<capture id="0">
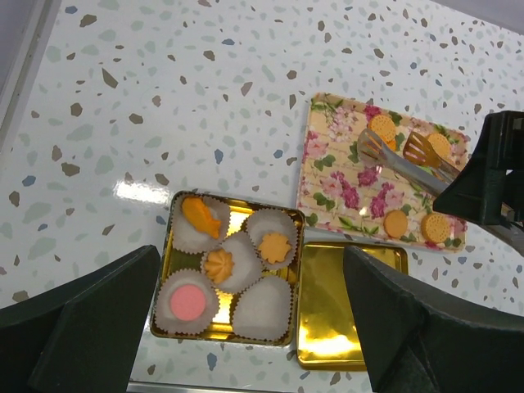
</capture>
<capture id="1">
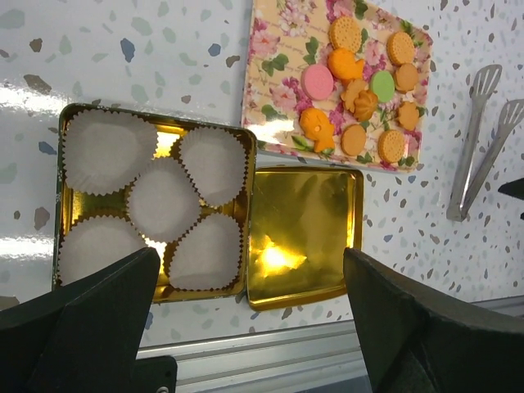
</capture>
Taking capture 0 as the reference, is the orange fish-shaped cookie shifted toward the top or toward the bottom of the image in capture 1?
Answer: toward the top
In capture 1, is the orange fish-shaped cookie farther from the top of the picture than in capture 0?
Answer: no
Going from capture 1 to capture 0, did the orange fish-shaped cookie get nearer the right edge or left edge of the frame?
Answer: left edge
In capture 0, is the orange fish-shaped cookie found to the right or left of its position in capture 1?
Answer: left
